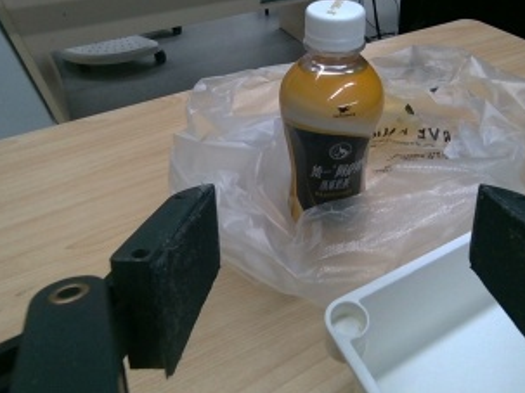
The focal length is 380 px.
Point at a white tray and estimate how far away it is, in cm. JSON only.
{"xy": [425, 336], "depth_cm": 22.6}
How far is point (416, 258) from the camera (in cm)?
18.4
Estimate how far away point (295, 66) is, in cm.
20.4
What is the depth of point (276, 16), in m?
2.227
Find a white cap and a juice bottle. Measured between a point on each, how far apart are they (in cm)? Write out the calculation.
White cap: pixel (333, 16), depth ≈ 17.7 cm
Juice bottle: pixel (331, 92), depth ≈ 19.2 cm
Difference in the image plane ≈ 3.3 cm
Depth difference = 19.2 - 17.7 = 1.5 cm
Straight-line distance = √(difference in the image plane² + depth difference²) = √(3.3² + 1.5²) = 3.6 cm
